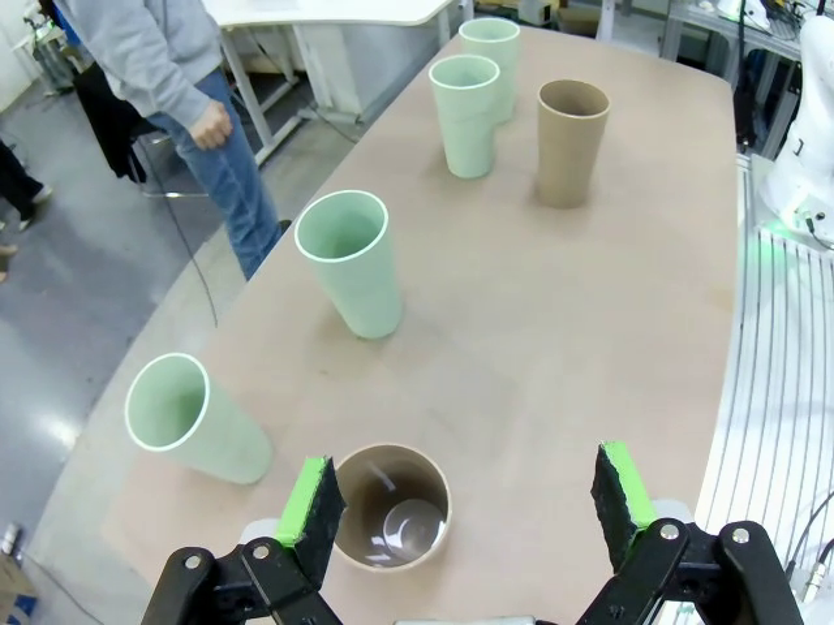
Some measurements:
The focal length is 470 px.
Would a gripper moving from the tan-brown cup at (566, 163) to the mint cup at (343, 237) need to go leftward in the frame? Yes
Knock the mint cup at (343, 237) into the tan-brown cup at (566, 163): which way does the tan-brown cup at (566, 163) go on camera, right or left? Right
